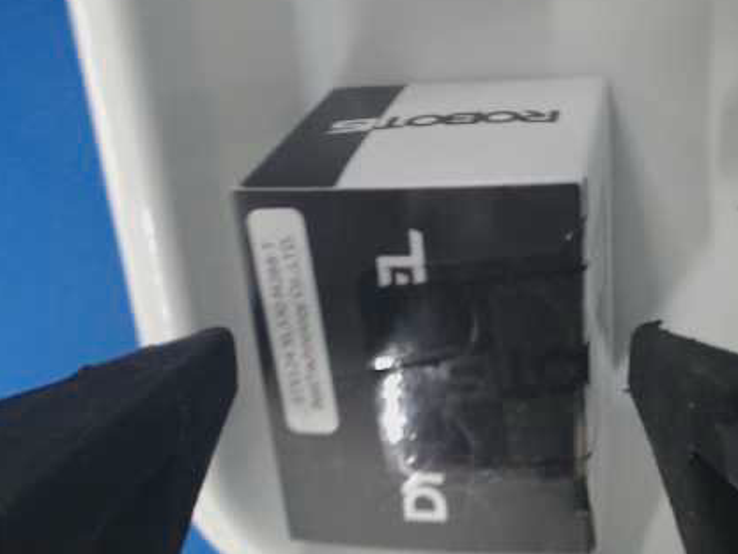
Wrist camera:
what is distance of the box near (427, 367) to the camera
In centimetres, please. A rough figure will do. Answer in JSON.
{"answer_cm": 15}
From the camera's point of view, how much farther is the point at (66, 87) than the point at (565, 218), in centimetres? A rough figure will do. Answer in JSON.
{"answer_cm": 7}
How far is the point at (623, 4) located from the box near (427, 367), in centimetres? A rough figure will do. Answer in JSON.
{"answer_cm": 7}
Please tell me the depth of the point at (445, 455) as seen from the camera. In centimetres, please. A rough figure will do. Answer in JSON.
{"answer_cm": 16}
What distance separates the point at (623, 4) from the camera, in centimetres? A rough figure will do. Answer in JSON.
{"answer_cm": 18}
